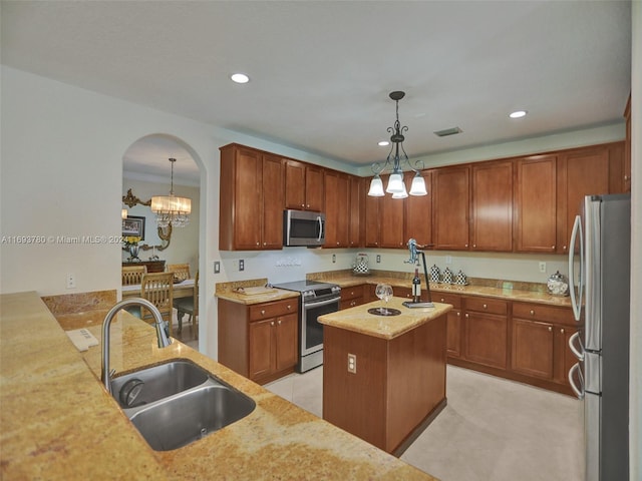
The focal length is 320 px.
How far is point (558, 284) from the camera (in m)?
3.547
